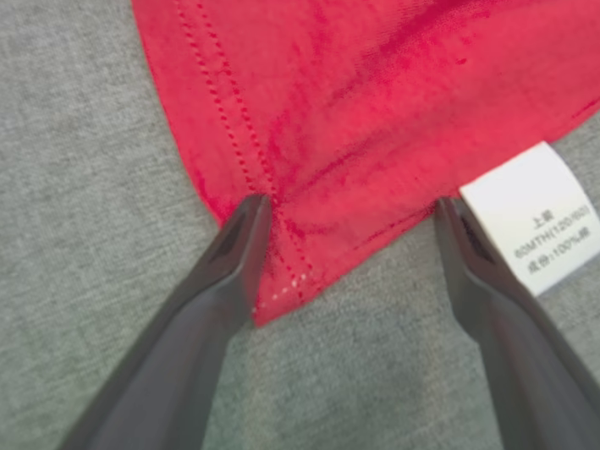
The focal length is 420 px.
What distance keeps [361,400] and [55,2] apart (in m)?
0.120

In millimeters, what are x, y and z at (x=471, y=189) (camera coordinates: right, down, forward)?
(43, -9, 100)

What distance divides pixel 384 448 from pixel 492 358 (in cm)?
4.0

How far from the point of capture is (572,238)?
0.097 m

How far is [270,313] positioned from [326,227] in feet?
0.076

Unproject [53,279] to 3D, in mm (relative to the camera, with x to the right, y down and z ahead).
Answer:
(-52, 11, 93)

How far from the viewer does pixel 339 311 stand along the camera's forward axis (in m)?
0.097

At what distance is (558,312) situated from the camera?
0.103 m

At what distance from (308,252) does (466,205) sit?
0.041 m

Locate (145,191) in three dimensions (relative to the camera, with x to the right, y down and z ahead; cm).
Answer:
(-3.4, -0.8, 9.6)

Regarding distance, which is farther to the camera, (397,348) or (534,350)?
(397,348)

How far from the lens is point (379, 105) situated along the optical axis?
0.332ft

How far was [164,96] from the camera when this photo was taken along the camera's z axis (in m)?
0.099

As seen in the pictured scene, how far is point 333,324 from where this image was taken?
0.319ft

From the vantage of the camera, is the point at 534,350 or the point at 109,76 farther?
the point at 109,76

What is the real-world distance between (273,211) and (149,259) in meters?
0.029

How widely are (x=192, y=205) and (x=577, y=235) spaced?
94 mm

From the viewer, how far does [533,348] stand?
0.065m

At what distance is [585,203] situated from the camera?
0.096m

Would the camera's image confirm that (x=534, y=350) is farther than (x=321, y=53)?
No

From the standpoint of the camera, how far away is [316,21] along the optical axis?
10.0 cm
